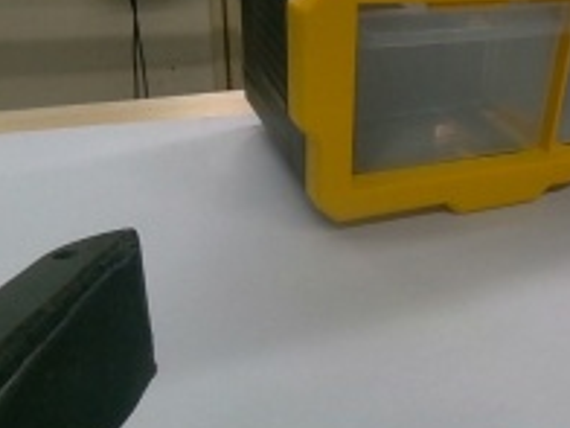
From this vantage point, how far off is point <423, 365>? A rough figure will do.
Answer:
about 9 in
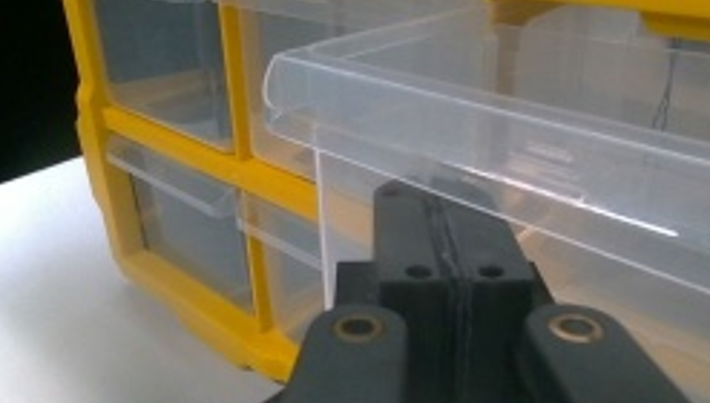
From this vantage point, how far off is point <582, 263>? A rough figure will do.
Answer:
about 4 in
